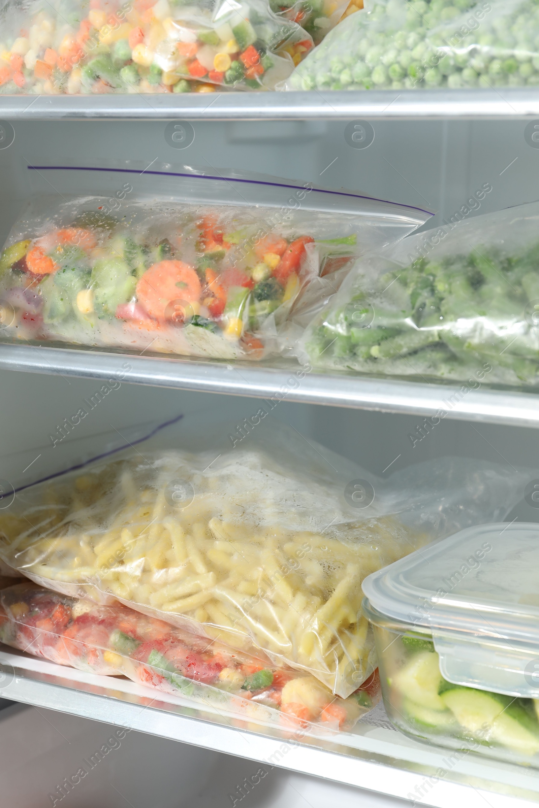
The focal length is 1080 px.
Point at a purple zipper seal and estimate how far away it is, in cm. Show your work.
Pixel: (217, 178)
Endpoints: (27, 166), (431, 211)
Size in pixels = sqrt((431 - 27)^2 + (211 - 166)^2) = 406 px
True size ≈ 25.5 cm
Distance from the camera = focal length * true size / size in pixels = 1080 * 25.5 / 406 = 67.8 cm
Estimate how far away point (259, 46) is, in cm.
59.9
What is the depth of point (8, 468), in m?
0.745
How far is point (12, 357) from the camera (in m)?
0.649
